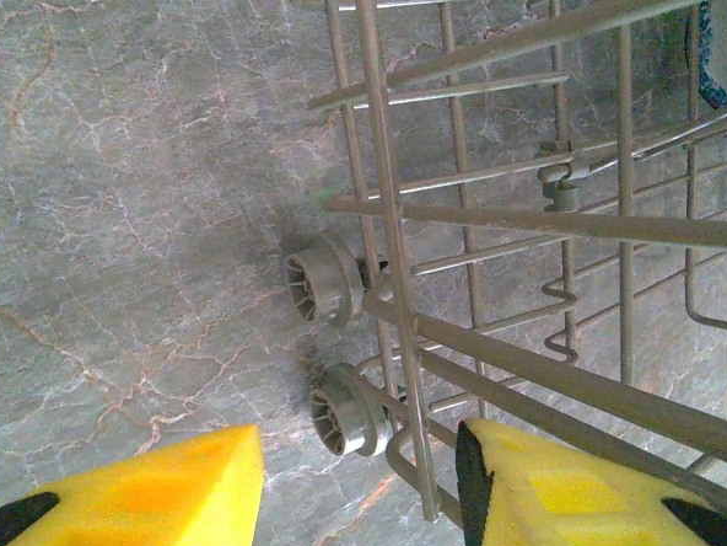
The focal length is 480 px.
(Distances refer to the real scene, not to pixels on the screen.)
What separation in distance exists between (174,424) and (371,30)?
5.66 inches

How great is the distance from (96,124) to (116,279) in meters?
0.049

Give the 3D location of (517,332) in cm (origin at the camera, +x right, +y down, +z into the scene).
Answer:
(8.2, 3.2, 25.9)

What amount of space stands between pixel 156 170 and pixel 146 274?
3.5 cm

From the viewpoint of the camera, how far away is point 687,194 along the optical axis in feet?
1.076

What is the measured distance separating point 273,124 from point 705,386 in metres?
0.395

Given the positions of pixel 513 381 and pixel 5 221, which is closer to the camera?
pixel 5 221

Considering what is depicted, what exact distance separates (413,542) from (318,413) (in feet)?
0.336

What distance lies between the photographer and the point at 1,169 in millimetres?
134

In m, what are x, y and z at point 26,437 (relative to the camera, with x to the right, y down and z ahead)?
(-0.105, 0.051, 0.147)

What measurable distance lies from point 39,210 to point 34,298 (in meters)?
0.026

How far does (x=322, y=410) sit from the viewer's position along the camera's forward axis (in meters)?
0.190

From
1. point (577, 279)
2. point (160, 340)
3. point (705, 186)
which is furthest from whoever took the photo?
point (705, 186)

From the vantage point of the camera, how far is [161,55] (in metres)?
0.152

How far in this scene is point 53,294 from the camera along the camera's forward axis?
0.477ft

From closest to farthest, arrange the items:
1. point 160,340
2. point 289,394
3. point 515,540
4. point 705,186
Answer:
1. point 515,540
2. point 160,340
3. point 289,394
4. point 705,186

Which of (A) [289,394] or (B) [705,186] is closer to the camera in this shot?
(A) [289,394]

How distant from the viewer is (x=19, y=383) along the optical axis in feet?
0.472

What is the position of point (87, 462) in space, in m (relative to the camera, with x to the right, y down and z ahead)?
(-0.092, 0.063, 0.158)

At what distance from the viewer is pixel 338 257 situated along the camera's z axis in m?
0.161

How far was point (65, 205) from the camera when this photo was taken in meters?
0.144

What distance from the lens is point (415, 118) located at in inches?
8.09

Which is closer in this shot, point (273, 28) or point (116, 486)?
point (116, 486)
